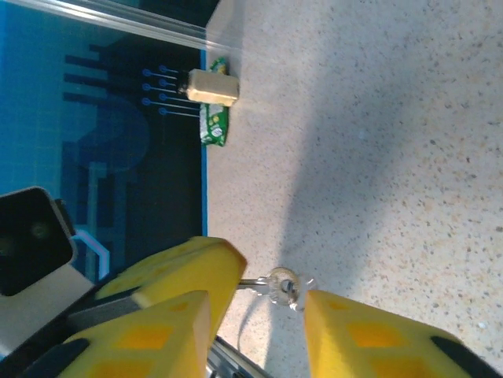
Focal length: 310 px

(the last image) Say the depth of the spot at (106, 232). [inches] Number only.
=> 25.8
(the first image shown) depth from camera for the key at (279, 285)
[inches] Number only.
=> 5.0
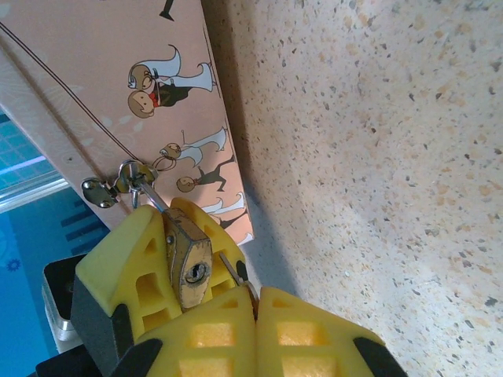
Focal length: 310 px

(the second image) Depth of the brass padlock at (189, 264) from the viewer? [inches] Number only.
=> 4.3
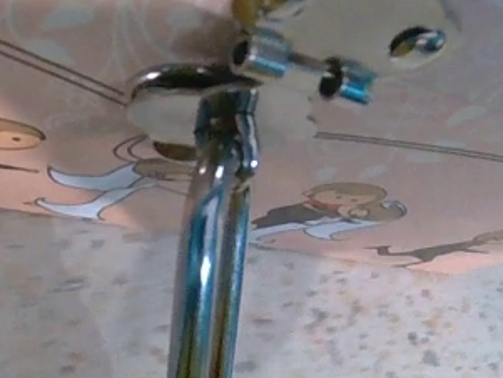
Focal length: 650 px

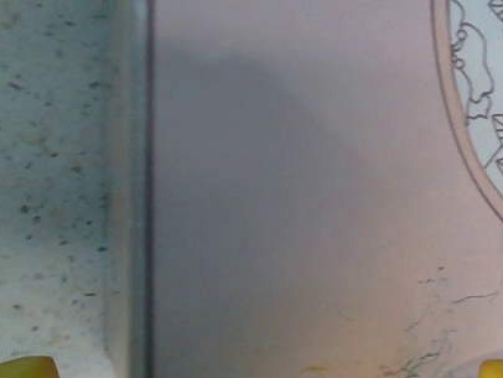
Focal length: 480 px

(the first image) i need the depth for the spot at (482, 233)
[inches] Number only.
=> 7.7
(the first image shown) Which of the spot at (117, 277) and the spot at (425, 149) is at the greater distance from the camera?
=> spot at (425, 149)
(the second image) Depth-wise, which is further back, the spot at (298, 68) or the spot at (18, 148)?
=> spot at (18, 148)
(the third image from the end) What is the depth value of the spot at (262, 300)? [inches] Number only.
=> 3.2
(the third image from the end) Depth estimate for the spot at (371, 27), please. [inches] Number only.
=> 4.0
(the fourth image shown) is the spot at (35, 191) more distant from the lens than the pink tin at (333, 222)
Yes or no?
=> Yes.
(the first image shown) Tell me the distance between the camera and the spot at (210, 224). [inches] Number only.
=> 26.4
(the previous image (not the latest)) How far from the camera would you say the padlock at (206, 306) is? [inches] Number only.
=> 2.8
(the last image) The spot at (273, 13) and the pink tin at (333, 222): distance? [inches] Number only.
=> 1.6
